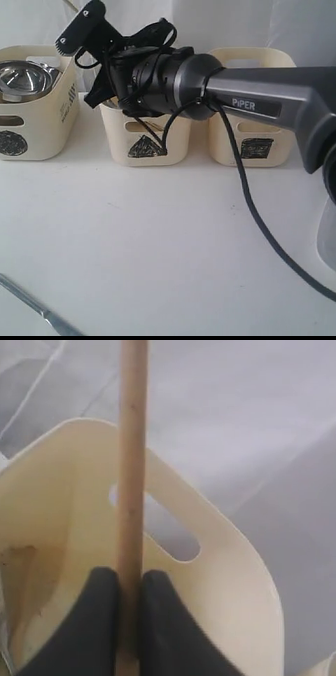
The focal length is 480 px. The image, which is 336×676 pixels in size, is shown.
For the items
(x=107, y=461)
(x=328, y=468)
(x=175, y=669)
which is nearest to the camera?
(x=175, y=669)

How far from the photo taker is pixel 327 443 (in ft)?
1.332

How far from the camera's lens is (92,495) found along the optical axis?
0.344 m

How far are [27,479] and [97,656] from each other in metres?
0.230

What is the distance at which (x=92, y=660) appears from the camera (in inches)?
3.07

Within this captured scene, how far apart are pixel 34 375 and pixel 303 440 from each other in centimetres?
26.0

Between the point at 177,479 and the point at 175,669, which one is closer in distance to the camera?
the point at 175,669

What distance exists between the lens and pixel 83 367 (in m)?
0.446

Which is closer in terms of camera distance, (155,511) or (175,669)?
(175,669)

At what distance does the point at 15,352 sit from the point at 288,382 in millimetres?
258

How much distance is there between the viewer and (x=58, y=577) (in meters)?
0.393

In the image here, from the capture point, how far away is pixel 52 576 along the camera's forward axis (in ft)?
1.287

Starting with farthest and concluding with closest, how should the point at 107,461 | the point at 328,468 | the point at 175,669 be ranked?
the point at 328,468 → the point at 107,461 → the point at 175,669

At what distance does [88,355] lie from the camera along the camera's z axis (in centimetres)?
43.9

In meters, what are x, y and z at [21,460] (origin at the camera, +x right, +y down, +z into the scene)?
(-0.080, -0.026, 0.260)

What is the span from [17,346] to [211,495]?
9.29 inches

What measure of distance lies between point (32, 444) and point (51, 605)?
16.8 centimetres

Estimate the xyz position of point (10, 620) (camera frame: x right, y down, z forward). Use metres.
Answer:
(-0.117, 0.084, 0.358)

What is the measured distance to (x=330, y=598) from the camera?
467mm

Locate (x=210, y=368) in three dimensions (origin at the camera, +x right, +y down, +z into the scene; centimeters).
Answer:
(3.6, -11.8, 41.0)

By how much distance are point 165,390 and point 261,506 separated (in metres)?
0.137

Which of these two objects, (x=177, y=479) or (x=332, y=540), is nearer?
(x=177, y=479)

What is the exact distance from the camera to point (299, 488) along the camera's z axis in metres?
0.430
